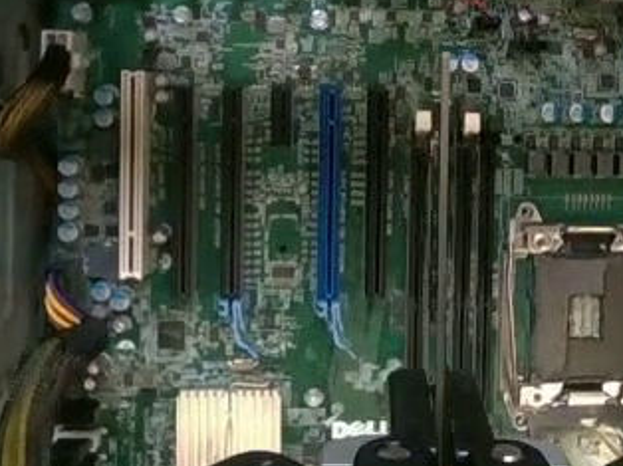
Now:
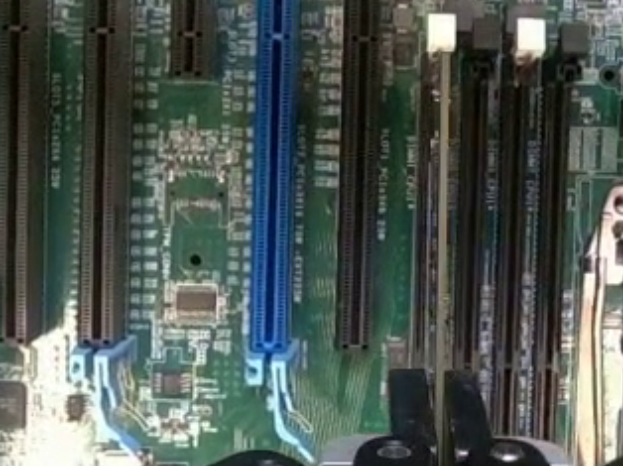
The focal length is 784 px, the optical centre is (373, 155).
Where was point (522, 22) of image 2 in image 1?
[468, 115]
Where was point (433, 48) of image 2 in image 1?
[419, 129]
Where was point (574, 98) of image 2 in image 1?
[498, 152]
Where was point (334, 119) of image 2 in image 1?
[362, 167]
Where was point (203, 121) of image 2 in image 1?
[287, 169]
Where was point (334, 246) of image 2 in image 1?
[363, 239]
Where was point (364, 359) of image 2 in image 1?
[380, 304]
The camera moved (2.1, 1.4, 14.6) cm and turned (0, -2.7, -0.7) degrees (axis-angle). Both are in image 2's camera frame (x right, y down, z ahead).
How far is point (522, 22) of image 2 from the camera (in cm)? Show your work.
Match in image 1: (468, 115)
Lens distortion: small
Without the rotation = (468, 115) rotated by (0, 2.7, 0.7) degrees = (506, 116)
Disparity in y = 116 - 22 = 94 px
Pixels from centre = 116 - 155 = -39 px
Depth = (focal length * move down - pixels from centre * move ahead) / disparity = (784 * 1.4 - (-39) * 14.6) / 94 = (1097.6 - (-569.4)) / 94 = 1667 / 94 = 17.7 cm
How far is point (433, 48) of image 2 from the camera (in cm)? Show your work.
Match in image 1: (419, 129)
Lens distortion: small
Without the rotation = (419, 129) rotated by (0, 2.7, 0.7) degrees = (457, 130)
Disparity in y = 130 - 48 = 82 px
Pixels from centre = 130 - 155 = -25 px
Depth = (focal length * move down - pixels from centre * move ahead) / disparity = (784 * 1.4 - (-25) * 14.6) / 82 = (1097.6 - (-365)) / 82 = 1462.6 / 82 = 17.8 cm
